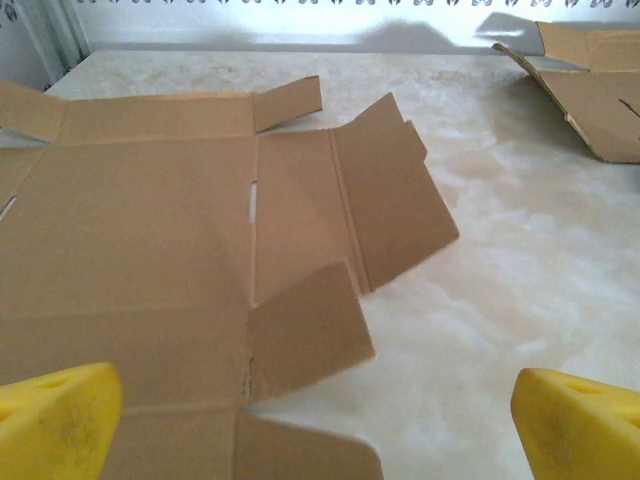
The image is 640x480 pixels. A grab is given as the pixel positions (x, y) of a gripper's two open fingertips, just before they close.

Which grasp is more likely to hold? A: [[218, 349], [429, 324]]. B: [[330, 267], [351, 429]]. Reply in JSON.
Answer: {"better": "B", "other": "slips"}

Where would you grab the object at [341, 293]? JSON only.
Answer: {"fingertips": [[323, 451], [328, 258]]}

